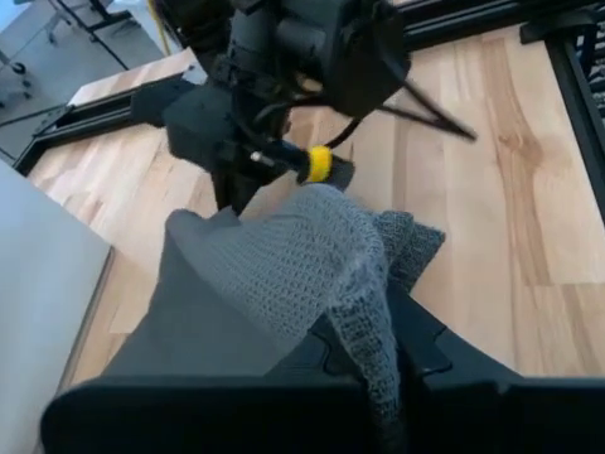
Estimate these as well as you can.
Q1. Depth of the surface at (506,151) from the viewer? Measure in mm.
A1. 321 mm, roughly.

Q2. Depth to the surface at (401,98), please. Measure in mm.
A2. It's 417 mm away.

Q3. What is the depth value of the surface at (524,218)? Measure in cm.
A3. Depth: 27.9 cm.

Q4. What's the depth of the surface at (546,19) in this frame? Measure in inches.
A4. 15.1 in from the camera.

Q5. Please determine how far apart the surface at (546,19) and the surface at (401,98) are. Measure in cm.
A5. I'd say 15.7 cm.

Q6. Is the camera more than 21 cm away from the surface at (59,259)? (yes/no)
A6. Yes.

